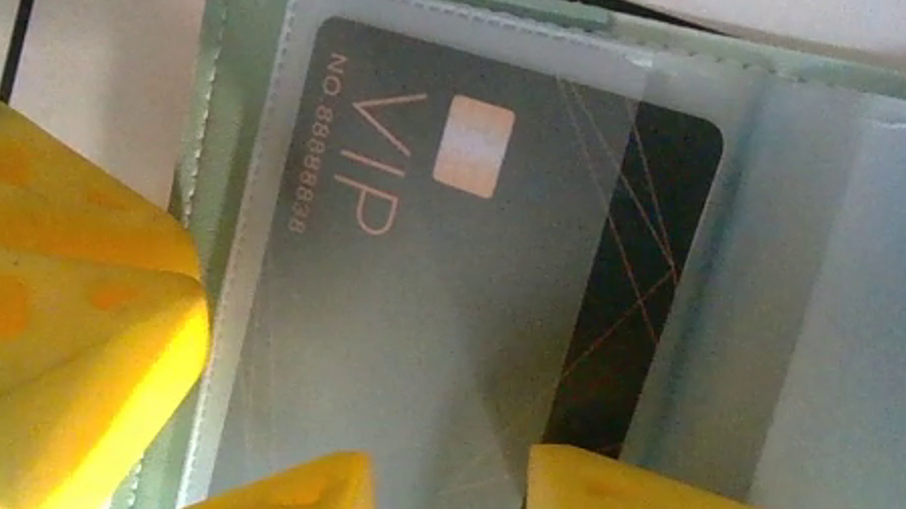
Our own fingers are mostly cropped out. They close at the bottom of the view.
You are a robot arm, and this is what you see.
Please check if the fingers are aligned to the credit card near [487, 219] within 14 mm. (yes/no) no
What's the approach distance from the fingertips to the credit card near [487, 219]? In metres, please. approx. 0.016 m
